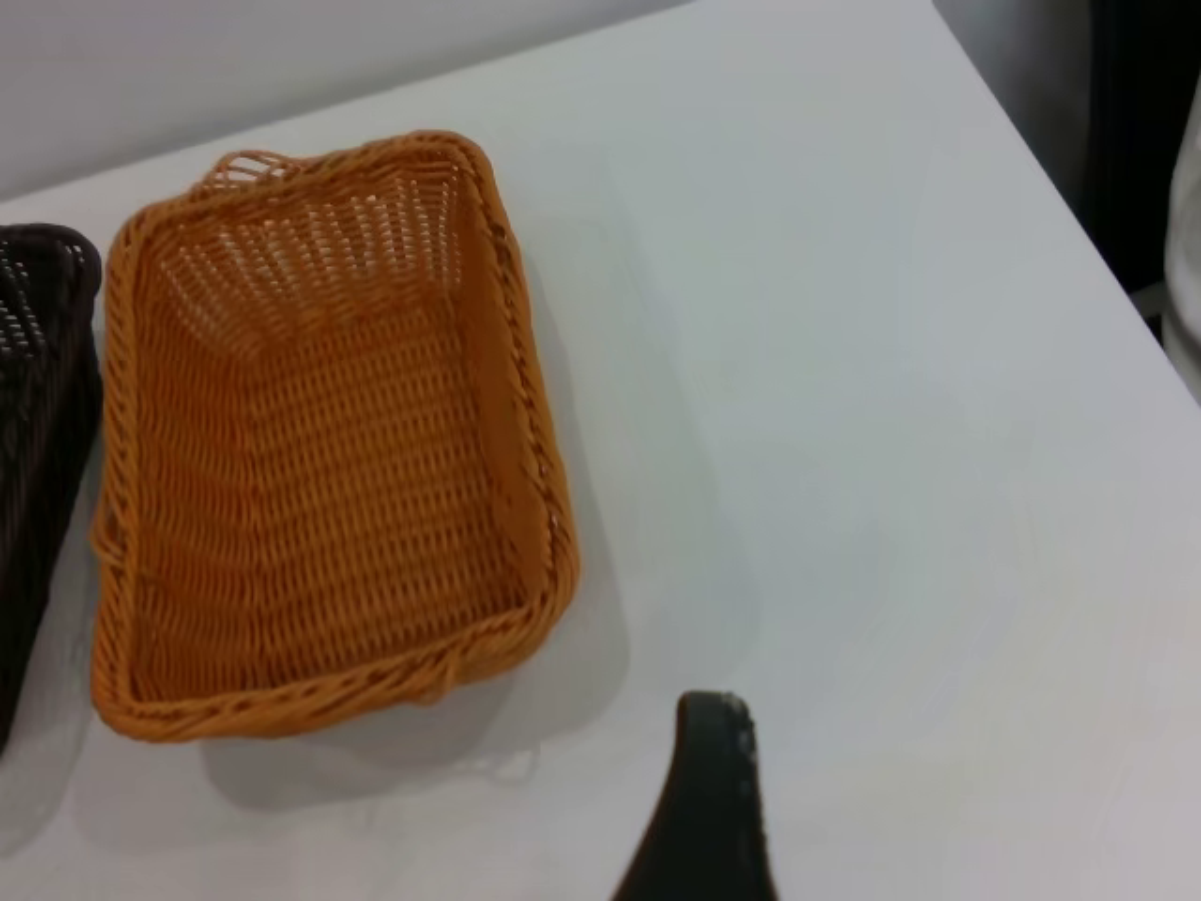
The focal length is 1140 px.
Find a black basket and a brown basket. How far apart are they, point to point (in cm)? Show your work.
Black basket: at (47, 261), depth ≈ 59.9 cm
Brown basket: at (334, 534), depth ≈ 55.4 cm
Offset across the image ≈ 21.1 cm
Depth offset = 59.9 − 55.4 = 4.5 cm
Distance = √(offset across the image² + depth offset²) = √(21.1² + 4.5²) = 21.6 cm
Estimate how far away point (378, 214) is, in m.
0.60
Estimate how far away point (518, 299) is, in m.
0.52
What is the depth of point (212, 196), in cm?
58.6
